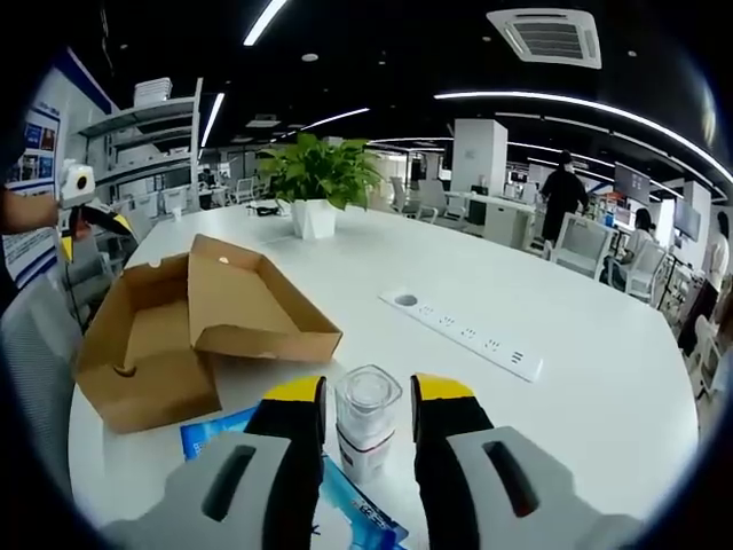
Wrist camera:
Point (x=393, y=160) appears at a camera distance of 5.73 m.
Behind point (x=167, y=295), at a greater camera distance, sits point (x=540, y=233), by 1.85 m.
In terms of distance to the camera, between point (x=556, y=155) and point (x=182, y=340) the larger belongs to point (x=556, y=155).
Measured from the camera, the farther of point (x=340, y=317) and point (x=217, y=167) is point (x=217, y=167).
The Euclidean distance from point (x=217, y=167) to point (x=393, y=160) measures 4.81 m.
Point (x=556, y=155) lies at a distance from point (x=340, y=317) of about 6.73 m.
